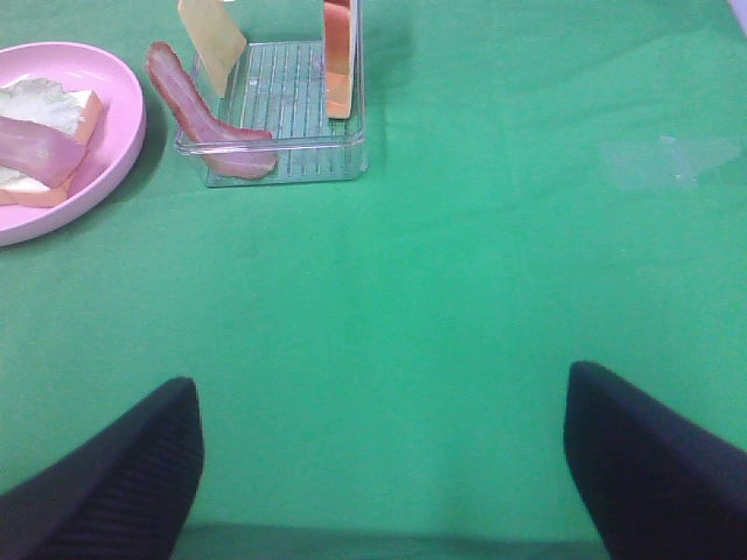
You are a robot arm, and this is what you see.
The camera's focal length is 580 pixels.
Along the gripper's pointing direction, the bacon strip at pixel x=37, y=151 lies ahead of the fingertips by 324 millimeters.
The alignment correction needed for the yellow cheese slice at pixel x=218, y=41 in the gripper's own frame is 117 millimeters to the left and 67 millimeters up.
Centering the tool tip on the bacon strip at pixel x=37, y=151 calls for a sideways translation of 232 millimeters to the left.
Projected onto the approach axis, the distance from the fingertips to the yellow cheese slice at pixel x=218, y=41 comes to 412 millimeters.
